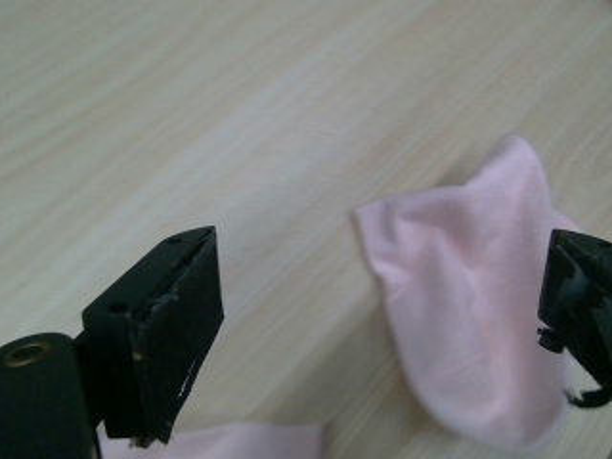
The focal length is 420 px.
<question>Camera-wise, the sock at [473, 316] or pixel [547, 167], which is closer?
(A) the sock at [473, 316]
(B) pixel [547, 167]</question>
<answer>(A)</answer>
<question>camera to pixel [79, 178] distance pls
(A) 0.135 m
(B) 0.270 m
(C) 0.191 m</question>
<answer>(C)</answer>
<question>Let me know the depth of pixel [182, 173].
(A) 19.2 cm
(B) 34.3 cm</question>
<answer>(A)</answer>
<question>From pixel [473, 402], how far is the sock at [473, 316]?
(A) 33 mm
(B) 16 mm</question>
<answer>(A)</answer>
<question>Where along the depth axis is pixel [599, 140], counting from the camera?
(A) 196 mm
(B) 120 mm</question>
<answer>(A)</answer>
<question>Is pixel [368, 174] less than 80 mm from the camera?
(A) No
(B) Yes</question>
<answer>(A)</answer>
